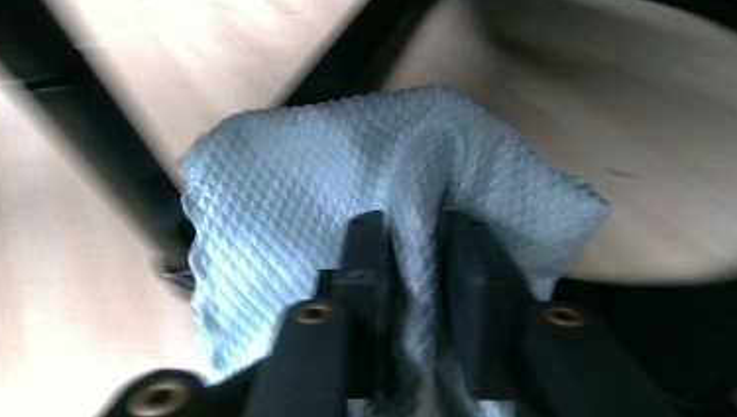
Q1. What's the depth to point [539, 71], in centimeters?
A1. About 19.9cm.

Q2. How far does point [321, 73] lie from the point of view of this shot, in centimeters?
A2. It's 21.0cm away.

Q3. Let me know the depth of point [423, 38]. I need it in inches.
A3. 8.8in.

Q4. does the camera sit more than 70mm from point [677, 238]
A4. Yes.

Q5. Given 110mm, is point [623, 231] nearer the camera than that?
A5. No.

